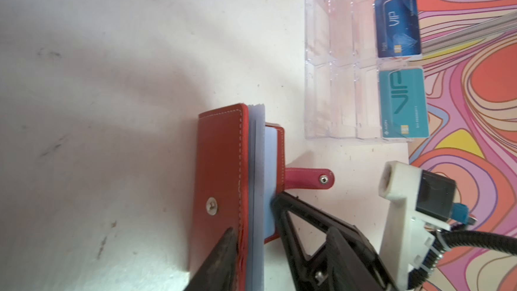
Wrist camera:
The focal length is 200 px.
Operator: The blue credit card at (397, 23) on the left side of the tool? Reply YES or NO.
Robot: NO
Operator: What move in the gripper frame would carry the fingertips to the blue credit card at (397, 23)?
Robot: right 16.2 cm / up 8.5 cm / forward 24.6 cm
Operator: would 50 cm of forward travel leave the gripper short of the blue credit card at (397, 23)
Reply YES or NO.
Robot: NO
